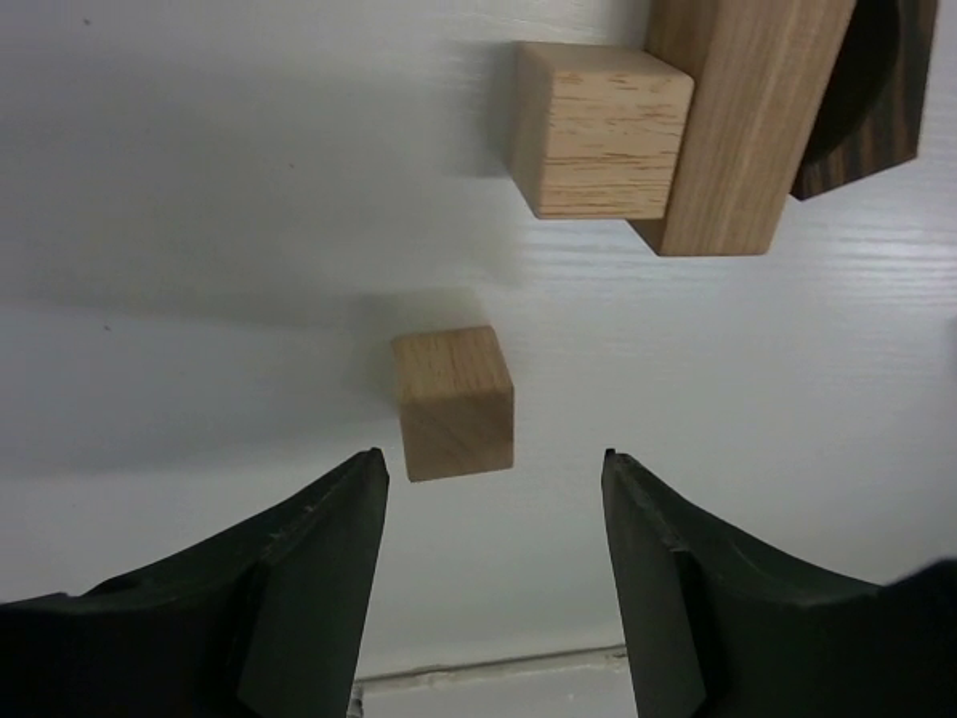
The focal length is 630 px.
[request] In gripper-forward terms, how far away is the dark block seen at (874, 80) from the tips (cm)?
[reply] 5.0cm forward.
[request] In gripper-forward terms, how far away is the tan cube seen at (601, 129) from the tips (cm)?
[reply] 3.6cm forward.
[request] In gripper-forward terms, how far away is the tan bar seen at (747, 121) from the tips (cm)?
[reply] 4.2cm forward.
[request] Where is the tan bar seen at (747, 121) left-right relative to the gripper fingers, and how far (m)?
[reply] 0.054m right, roughly.
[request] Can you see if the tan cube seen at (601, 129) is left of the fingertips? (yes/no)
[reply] no
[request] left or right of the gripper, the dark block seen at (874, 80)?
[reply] Confirmed: right.
